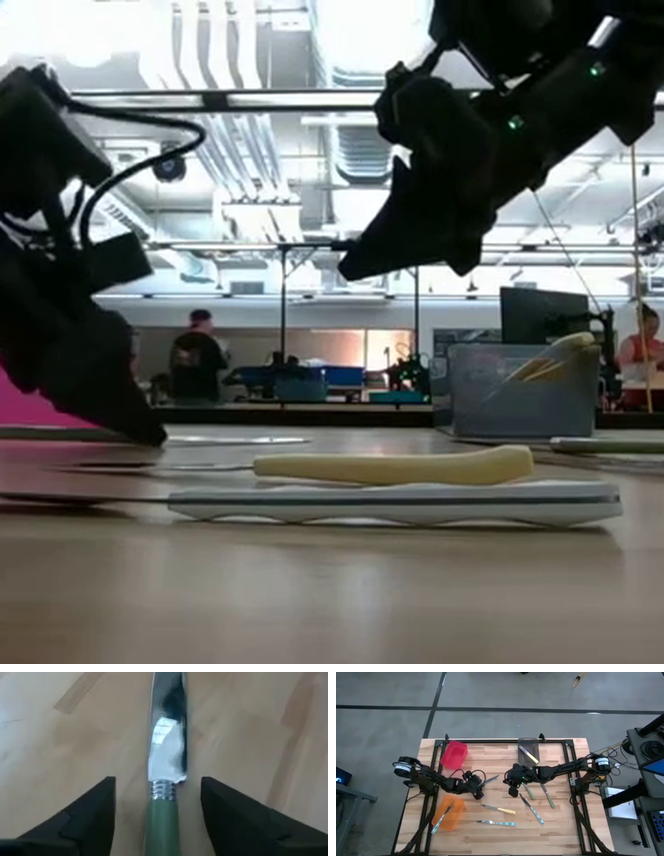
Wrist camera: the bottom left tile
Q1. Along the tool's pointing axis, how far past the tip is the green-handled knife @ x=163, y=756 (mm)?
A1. Roughly 6 mm.

